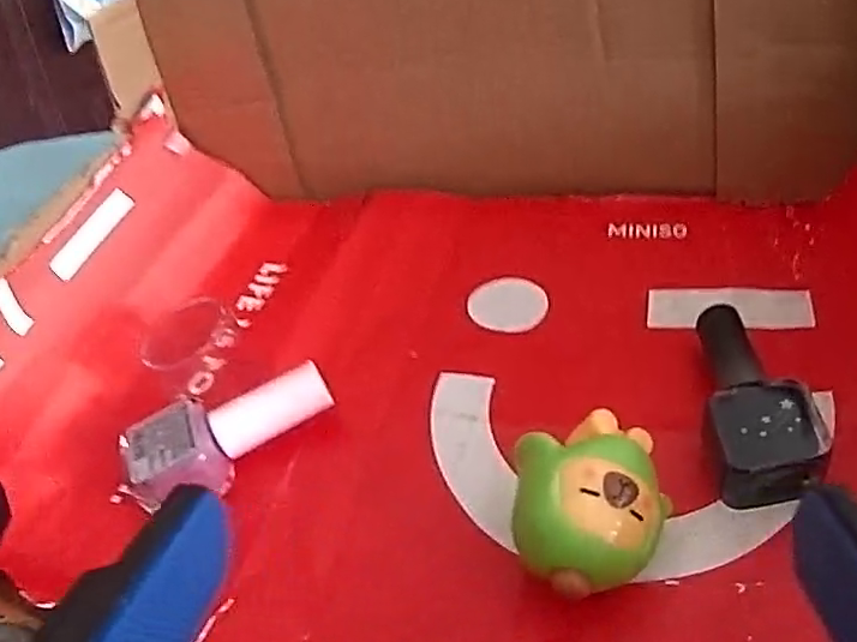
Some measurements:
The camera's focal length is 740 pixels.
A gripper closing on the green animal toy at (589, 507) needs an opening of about 4cm.
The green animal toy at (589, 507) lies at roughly 18cm from the camera.
